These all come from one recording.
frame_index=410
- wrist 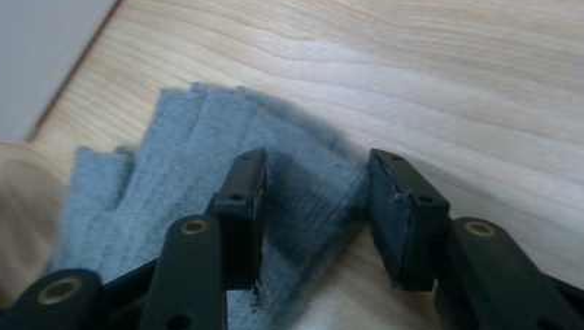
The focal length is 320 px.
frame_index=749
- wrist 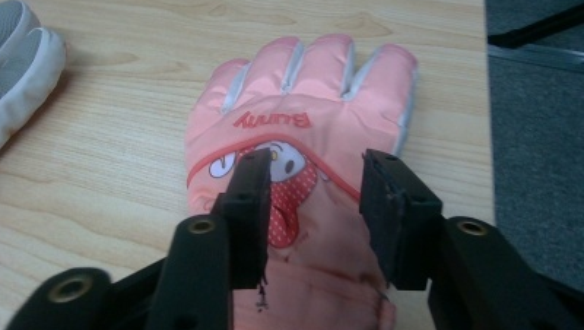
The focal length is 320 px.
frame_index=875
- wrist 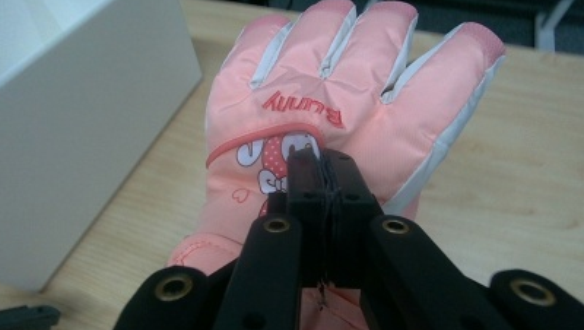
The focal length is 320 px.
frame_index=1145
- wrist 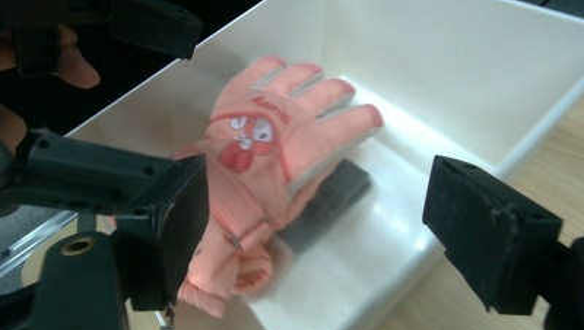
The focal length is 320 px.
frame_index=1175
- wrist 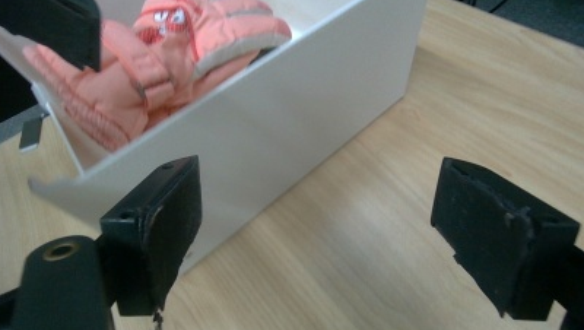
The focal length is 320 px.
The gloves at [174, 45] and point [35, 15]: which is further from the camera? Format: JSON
{"estimate": "gloves at [174, 45]"}

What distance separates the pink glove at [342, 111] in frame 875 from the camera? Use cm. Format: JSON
{"estimate_cm": 11.4}

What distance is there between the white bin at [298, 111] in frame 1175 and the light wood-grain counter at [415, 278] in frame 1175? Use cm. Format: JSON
{"estimate_cm": 15.0}

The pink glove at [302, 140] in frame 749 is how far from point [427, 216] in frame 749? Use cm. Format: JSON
{"estimate_cm": 5.9}

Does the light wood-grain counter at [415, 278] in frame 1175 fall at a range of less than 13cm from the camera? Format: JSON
{"estimate": false}

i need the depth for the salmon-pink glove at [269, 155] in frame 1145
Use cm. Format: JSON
{"estimate_cm": 20.3}

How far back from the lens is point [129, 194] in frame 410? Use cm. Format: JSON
{"estimate_cm": 12.5}

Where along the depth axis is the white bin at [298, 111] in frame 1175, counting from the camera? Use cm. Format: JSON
{"estimate_cm": 22.3}

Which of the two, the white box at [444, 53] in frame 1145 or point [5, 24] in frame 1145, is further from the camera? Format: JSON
{"estimate": "white box at [444, 53] in frame 1145"}

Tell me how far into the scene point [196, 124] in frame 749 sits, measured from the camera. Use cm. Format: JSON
{"estimate_cm": 14.5}

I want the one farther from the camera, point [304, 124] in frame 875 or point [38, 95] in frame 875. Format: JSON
{"estimate": "point [38, 95] in frame 875"}

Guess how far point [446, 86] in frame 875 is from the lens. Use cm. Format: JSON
{"estimate_cm": 11.0}

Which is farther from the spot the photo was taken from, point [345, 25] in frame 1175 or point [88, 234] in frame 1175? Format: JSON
{"estimate": "point [88, 234] in frame 1175"}

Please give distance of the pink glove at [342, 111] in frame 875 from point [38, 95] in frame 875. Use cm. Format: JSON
{"estimate_cm": 21.6}

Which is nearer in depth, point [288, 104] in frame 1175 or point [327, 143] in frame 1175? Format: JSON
{"estimate": "point [288, 104] in frame 1175"}

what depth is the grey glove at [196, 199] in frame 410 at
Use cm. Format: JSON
{"estimate_cm": 11.0}

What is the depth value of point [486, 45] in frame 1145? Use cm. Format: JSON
{"estimate_cm": 22.7}

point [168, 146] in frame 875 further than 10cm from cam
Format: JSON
{"estimate": true}

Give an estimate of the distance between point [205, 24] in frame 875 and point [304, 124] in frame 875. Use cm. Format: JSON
{"estimate_cm": 43.2}

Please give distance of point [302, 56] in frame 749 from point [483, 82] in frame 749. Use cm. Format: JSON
{"estimate_cm": 12.1}

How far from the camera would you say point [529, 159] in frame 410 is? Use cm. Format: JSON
{"estimate_cm": 10.1}

